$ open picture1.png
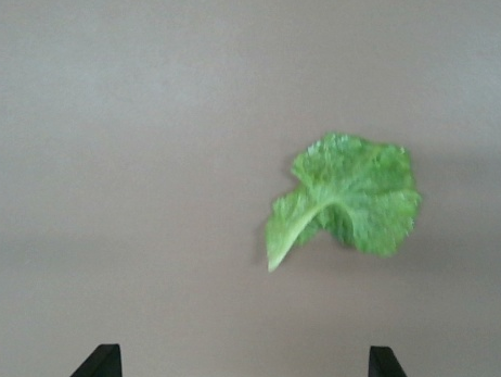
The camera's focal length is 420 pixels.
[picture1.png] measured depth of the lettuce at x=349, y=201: 39.8cm.
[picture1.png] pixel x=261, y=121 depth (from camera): 41.5cm.
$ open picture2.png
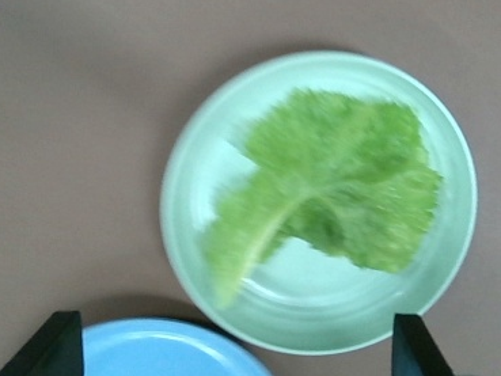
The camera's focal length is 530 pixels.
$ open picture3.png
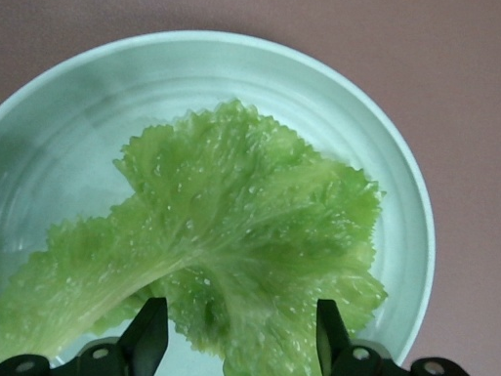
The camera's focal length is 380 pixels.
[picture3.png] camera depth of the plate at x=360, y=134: 15.7cm.
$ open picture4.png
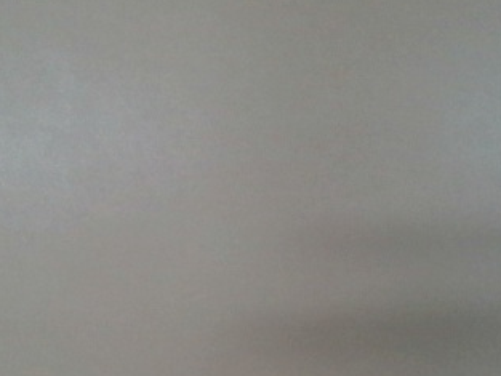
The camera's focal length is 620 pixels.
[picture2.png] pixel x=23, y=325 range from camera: 37.1cm.
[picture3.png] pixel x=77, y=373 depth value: 10.9cm.
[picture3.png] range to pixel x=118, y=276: 14.8cm.
